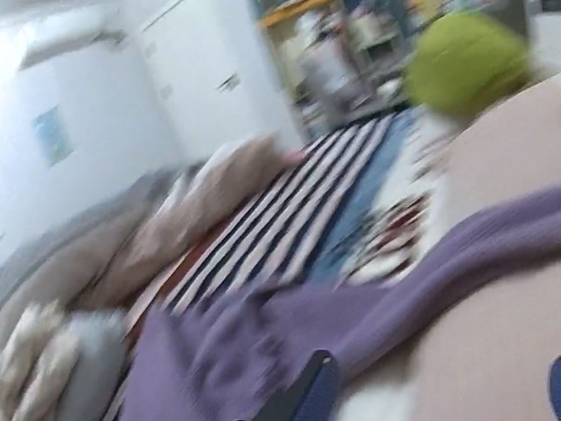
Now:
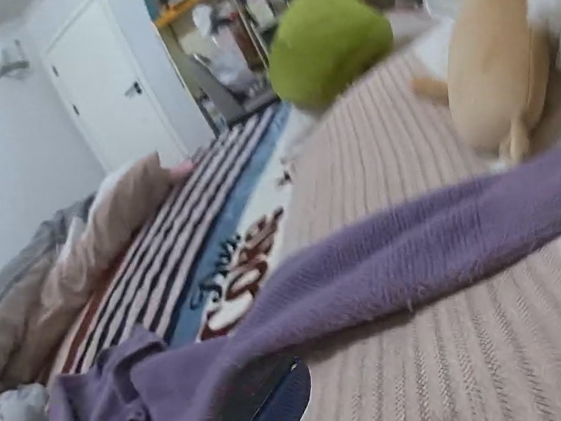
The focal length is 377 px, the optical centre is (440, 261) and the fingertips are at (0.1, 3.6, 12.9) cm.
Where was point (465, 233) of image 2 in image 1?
out of view
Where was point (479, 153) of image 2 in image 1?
out of view
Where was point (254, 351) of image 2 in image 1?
[456, 272]
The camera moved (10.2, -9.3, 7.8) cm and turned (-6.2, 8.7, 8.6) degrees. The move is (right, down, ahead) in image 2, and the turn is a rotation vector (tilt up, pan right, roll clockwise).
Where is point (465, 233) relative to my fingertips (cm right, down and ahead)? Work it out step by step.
Same point in image 1: out of view, so can't triangulate
Estimated depth ≈ 23.1 cm
Right of the camera = (x − centre x) × depth / focal length = (465 − 440) × 23.1 / 377 = 1.5 cm
Down from the camera = (y − centre y) × depth / focal length = (233 − 261) × 23.1 / 377 = -1.7 cm
Offset = (right, down, depth) − fingertips = (1.5, -1.7, 23.1) − (0.1, 3.6, 12.9) = (1.4, -5.3, 10.2) cm
If I closed now, would that point be between the fingertips? no
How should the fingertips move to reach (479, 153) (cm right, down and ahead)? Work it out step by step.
Same point in image 1: out of view, so can't triangulate
Estimated depth ≈ 32.4 cm
Right of the camera ≈ 3.4 cm
Down from the camera ≈ -9.6 cm
Offset = (right, down, depth) − fingertips = (3.4, -9.6, 32.4) − (0.1, 3.6, 12.9) = (3.3, -13.2, 19.5) cm
If I closed now, would that point be between the fingertips? no
